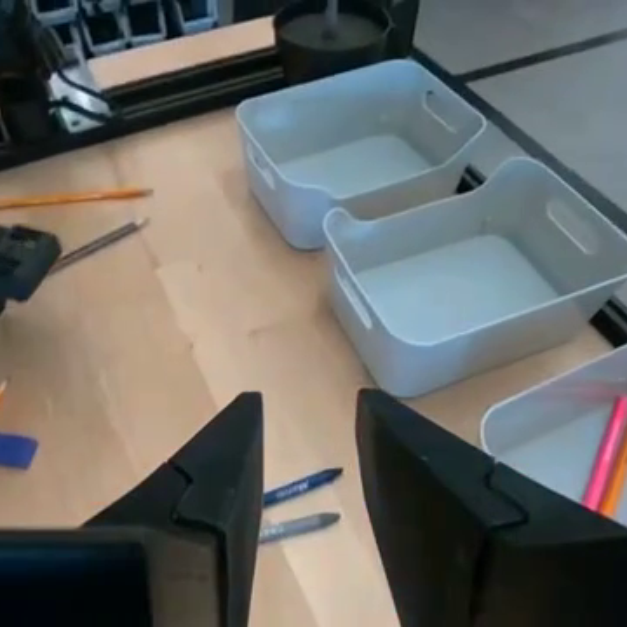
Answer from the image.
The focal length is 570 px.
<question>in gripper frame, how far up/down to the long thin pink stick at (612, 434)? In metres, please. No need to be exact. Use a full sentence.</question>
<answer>The up/down offset of the long thin pink stick at (612, 434) from the tool axis, in the gripper frame, is 0.15 metres down.</answer>
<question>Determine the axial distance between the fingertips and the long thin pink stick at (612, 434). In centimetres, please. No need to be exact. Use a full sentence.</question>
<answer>The along-axis distance from the fingertips to the long thin pink stick at (612, 434) works out to 23 centimetres.</answer>
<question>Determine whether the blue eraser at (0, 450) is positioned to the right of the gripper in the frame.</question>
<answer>No.</answer>
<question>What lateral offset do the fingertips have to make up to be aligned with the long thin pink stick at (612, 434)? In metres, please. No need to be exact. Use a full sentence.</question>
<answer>The off-center distance of the long thin pink stick at (612, 434) from the gripper centerline is 0.23 metres right.</answer>
